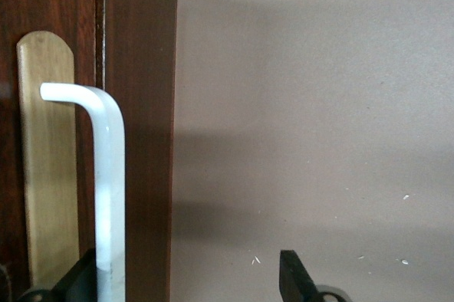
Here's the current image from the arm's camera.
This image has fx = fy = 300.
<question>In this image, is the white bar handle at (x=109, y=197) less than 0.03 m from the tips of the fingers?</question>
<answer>no</answer>
